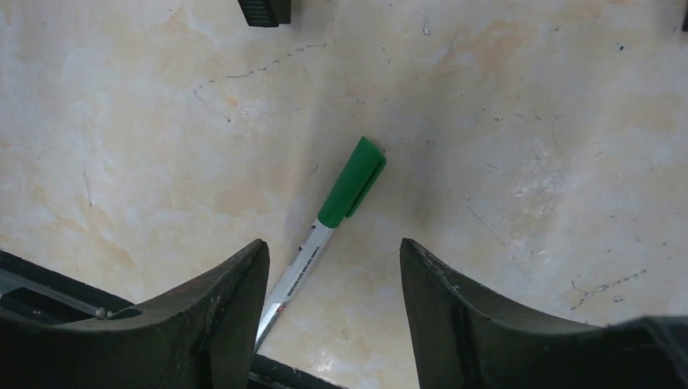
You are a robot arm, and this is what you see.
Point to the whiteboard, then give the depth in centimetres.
I can't answer that: there isn't a whiteboard in the photo.
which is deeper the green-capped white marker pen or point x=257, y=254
The green-capped white marker pen
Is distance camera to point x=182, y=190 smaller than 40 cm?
Yep
